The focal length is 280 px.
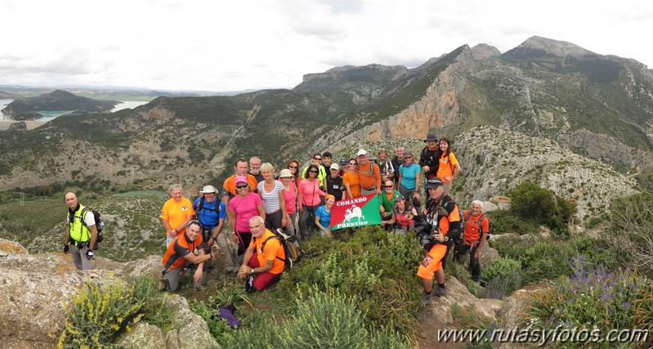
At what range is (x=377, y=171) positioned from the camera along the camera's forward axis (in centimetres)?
807

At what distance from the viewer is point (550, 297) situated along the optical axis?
4.02 metres

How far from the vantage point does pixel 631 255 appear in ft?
21.2

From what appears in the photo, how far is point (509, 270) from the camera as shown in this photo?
7.59 m

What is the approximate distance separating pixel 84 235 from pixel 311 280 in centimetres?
592

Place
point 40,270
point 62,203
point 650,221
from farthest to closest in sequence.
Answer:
1. point 62,203
2. point 650,221
3. point 40,270

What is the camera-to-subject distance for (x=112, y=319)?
12.0 feet

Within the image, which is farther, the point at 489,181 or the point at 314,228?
the point at 489,181

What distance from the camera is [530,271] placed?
776 centimetres

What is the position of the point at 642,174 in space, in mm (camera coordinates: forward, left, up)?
(59125, -66035, 0)

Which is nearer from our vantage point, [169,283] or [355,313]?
[355,313]

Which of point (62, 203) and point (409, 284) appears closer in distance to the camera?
point (409, 284)

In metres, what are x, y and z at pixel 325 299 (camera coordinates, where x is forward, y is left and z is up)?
(3.93, 0.01, -1.74)

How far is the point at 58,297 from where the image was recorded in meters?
3.61

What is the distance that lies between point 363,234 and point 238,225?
115 inches

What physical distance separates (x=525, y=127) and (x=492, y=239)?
69.5 m

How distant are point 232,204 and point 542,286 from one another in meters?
7.59

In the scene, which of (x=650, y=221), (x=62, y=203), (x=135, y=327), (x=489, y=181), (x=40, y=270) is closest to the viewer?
(x=135, y=327)

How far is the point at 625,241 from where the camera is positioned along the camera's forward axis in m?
6.44

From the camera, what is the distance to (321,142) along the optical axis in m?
76.1

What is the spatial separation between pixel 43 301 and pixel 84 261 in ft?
14.7

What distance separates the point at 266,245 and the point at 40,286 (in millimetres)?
3164

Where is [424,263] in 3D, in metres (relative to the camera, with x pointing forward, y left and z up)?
(5.16, -1.79, -1.62)
